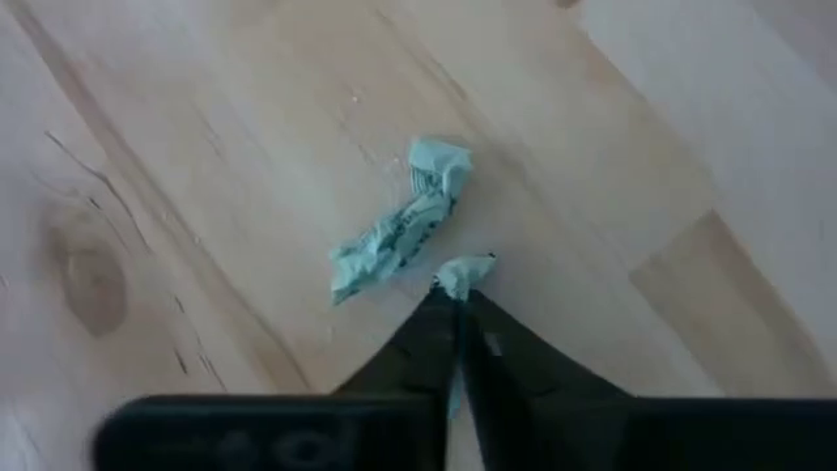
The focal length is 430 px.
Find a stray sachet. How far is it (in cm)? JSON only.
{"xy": [373, 255], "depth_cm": 10.6}
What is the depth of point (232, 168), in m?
0.119
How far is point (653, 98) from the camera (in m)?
0.118
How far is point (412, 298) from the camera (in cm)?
11.2
